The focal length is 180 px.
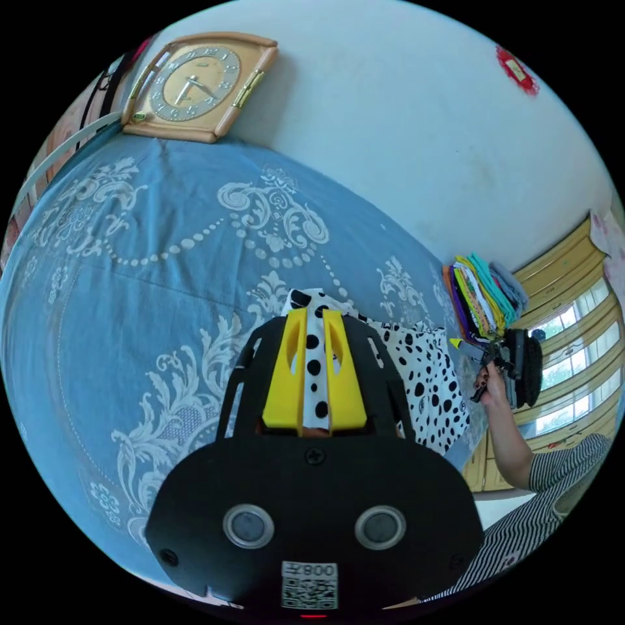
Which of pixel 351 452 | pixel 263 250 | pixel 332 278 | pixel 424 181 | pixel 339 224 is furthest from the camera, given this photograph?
pixel 424 181

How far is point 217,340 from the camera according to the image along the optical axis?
0.705ft

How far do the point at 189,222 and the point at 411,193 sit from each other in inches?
33.52

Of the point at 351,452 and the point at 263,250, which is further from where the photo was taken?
the point at 263,250

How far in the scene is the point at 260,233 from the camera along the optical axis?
0.32m

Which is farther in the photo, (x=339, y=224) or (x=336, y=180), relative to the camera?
(x=336, y=180)

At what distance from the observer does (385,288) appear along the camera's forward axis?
0.48 m

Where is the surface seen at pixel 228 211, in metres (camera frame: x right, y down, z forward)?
(-0.168, -0.207, 0.298)

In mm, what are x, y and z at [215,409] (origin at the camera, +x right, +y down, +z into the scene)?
(-118, 108, 182)

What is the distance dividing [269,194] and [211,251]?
23.6cm

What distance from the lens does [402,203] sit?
0.69 m

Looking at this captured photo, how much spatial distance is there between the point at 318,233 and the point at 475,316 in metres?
0.87

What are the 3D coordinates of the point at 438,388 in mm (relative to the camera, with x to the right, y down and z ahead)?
(361, 208, 440)

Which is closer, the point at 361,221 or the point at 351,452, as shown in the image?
the point at 351,452

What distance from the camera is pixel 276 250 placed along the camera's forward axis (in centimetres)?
32.6

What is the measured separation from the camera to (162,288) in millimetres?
194

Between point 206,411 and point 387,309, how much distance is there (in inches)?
17.10

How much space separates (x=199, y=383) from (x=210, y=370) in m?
0.02

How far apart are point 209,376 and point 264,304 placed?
13.1 centimetres

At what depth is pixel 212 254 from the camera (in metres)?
0.25

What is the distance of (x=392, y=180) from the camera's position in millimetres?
591

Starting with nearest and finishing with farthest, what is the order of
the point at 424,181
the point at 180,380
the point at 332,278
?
the point at 180,380 < the point at 332,278 < the point at 424,181

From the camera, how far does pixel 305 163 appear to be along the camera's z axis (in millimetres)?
535
